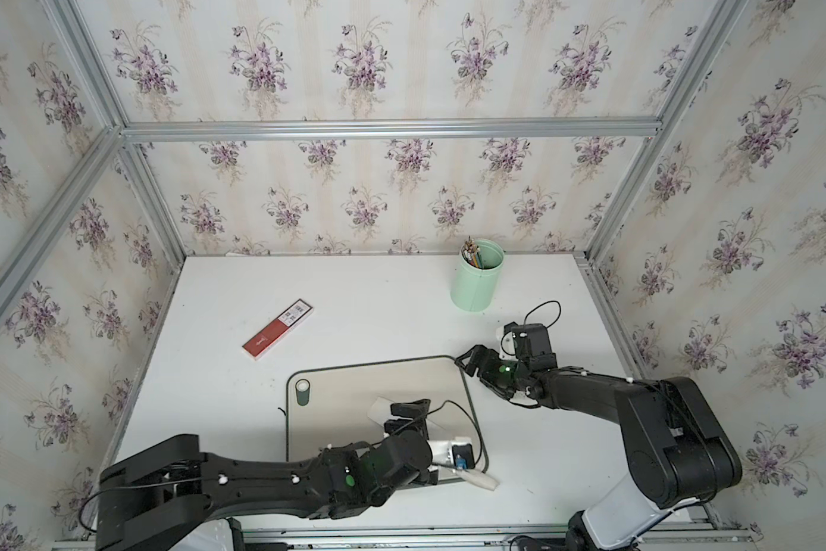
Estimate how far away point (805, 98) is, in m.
0.698
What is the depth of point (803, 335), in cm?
71.2
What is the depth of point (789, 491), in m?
0.721
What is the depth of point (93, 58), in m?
0.839
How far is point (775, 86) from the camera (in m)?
0.742
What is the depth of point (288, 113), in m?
0.968
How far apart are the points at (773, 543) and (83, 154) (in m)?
1.452
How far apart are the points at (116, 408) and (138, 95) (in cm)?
68.3
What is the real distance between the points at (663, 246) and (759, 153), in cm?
27.1
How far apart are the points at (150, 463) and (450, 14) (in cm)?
89.4
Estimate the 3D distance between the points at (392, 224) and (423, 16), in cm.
50.0
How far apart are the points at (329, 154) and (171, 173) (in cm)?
39.7
